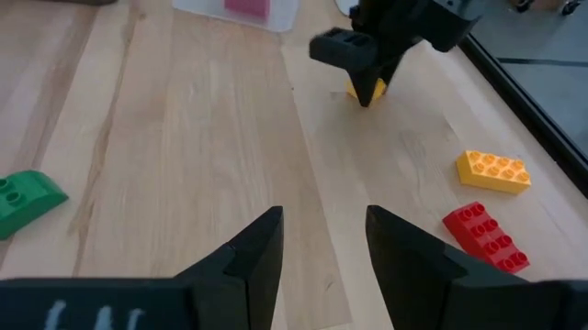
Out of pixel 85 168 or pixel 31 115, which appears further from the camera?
pixel 31 115

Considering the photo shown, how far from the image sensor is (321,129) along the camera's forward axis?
1.001 feet

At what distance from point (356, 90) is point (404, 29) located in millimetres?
78

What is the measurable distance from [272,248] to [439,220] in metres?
0.227

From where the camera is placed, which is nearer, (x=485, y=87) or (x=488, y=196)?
(x=488, y=196)

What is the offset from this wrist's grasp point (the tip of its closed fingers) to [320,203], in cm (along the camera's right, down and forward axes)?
(1.1, 1.2, 14.4)

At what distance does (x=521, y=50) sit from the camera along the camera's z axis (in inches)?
86.19

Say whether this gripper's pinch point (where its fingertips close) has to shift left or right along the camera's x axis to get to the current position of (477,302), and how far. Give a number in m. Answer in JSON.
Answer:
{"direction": "right", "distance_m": 0.020}

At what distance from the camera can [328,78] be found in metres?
0.358

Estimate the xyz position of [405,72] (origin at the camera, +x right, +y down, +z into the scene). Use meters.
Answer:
(0.146, -0.125, 0.393)

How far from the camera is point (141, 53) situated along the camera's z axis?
12.98 inches

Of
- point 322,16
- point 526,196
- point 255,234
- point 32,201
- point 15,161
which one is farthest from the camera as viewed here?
point 322,16

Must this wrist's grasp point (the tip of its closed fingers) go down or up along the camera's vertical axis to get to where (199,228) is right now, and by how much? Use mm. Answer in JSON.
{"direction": "down", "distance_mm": 28}

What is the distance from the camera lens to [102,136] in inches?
10.14

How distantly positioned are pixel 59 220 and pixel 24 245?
0.023 meters

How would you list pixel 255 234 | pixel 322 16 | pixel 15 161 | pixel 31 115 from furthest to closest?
pixel 322 16, pixel 31 115, pixel 15 161, pixel 255 234

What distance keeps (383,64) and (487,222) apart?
0.158 metres

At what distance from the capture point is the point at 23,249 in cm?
19.5

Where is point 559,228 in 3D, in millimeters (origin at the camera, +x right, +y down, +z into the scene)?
(249, 58, 279)

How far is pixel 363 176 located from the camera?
10.96 inches

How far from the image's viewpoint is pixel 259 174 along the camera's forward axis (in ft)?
0.854

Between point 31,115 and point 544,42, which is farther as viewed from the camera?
point 544,42

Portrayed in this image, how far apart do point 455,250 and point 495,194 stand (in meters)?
0.272

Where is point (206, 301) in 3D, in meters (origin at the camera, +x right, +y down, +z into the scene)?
(-0.012, 0.018, 0.040)

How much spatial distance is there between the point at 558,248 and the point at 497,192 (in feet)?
0.218

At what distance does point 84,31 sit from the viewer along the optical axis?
1.105ft

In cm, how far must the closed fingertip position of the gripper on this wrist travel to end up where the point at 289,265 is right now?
12.2
